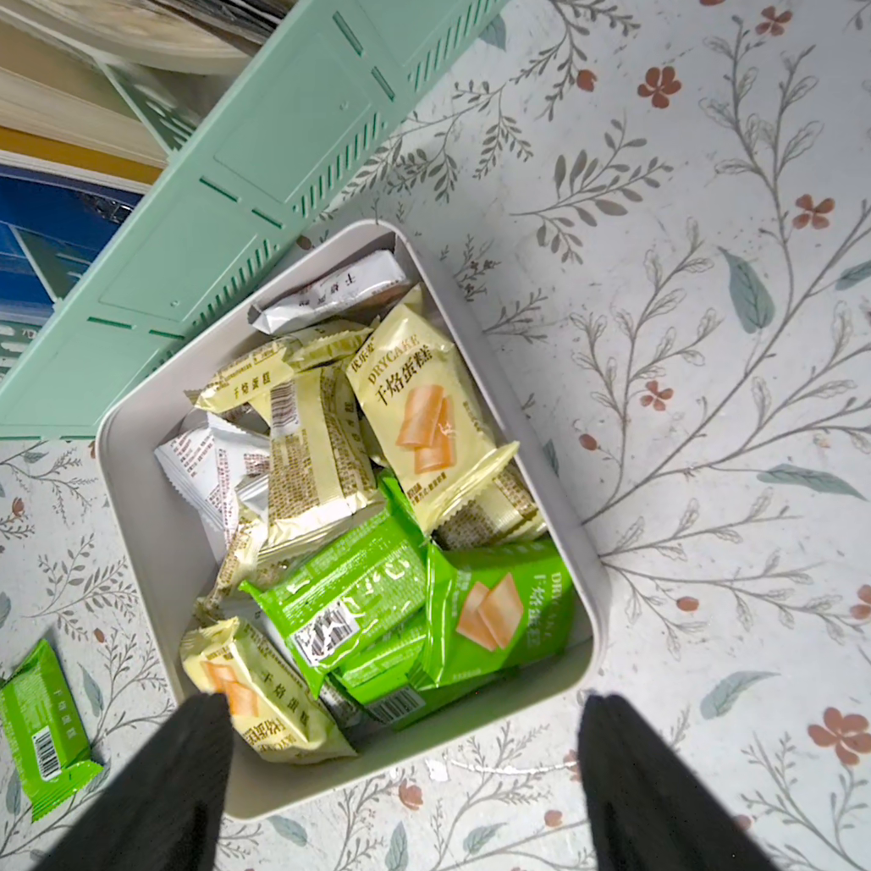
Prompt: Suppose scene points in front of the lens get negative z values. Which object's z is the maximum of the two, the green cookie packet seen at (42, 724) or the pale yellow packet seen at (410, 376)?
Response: The pale yellow packet.

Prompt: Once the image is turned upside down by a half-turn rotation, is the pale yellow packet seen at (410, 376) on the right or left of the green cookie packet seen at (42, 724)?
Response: Left.

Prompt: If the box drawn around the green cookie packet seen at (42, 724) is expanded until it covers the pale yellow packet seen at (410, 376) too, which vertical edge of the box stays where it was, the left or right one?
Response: Left.

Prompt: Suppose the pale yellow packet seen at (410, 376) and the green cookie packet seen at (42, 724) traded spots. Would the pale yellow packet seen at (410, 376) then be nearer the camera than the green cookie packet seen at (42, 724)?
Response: No.

